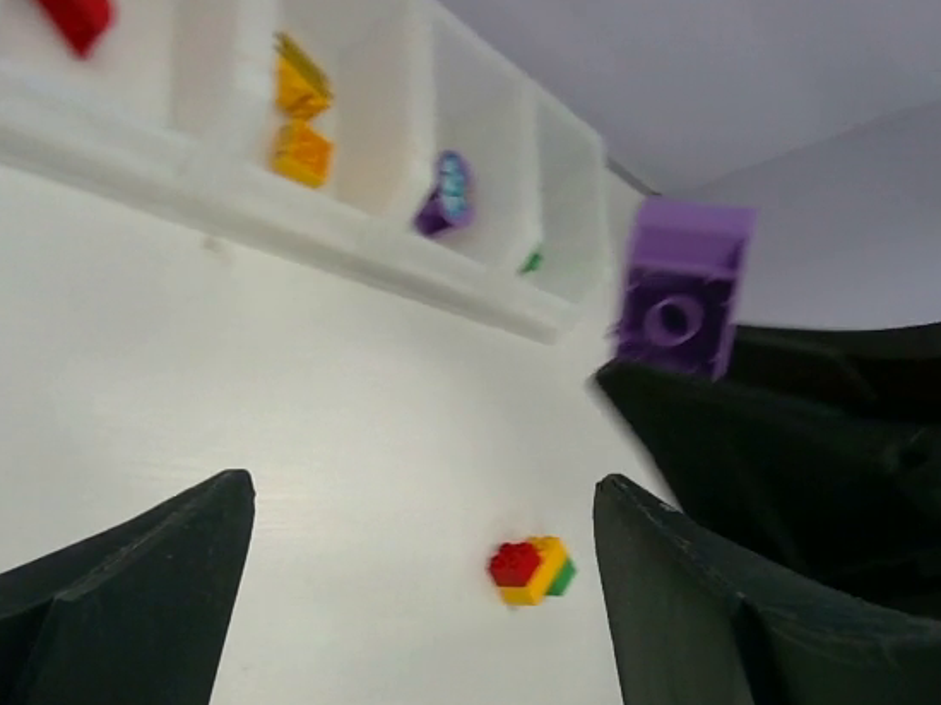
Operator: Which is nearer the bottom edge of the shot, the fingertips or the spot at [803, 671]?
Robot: The spot at [803, 671].
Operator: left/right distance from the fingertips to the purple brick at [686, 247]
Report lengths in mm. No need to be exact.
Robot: 71 mm right.
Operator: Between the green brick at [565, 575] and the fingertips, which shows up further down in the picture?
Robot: The green brick at [565, 575].
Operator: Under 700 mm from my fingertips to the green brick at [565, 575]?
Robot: Yes.
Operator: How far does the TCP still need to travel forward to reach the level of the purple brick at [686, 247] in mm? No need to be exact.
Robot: 66 mm.
